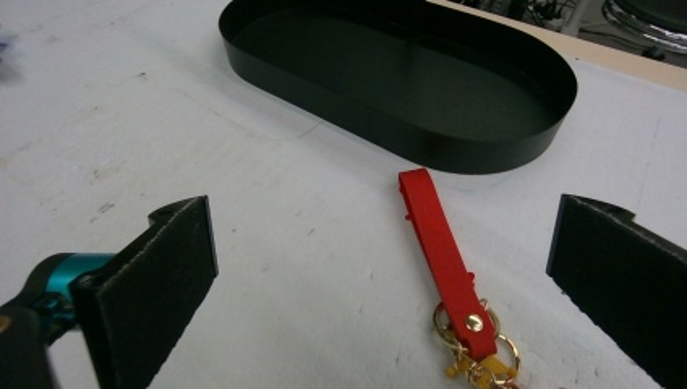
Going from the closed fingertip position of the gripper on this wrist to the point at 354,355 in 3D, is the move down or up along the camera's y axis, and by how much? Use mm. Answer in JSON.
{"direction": "down", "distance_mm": 66}

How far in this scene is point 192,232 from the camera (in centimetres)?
8.1

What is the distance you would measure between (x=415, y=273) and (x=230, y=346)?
0.096 m

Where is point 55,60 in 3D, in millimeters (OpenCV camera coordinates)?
(-260, -120, 316)

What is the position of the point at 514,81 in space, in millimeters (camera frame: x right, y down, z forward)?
(139, -91, 285)

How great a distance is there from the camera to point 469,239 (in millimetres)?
196

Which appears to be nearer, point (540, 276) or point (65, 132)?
point (540, 276)

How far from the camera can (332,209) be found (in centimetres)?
20.9

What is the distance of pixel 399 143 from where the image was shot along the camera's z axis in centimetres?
22.8

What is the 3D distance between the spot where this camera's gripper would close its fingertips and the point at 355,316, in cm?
7.8

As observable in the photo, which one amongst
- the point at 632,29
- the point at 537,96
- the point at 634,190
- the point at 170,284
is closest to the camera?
the point at 170,284

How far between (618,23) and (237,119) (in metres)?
0.934

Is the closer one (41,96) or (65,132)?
(65,132)

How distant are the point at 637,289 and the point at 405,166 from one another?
166 millimetres

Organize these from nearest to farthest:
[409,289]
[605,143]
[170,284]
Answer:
1. [170,284]
2. [409,289]
3. [605,143]

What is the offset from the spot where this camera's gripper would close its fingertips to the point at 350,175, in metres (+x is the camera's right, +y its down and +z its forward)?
(-0.004, -0.018, 0.113)

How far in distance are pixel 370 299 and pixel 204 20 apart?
33.6cm

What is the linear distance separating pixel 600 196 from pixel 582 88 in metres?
0.117

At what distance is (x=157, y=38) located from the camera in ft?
1.116

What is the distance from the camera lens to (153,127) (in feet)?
0.845

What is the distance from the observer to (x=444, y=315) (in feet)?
0.550

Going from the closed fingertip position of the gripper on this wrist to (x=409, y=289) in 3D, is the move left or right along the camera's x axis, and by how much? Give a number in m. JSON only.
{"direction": "right", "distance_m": 0.024}

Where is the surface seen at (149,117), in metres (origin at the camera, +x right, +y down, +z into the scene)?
(-0.146, -0.058, 0.265)

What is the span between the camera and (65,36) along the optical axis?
13.55 inches

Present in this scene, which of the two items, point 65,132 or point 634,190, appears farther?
point 65,132

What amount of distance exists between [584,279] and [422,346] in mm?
94

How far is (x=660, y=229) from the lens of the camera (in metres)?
0.198
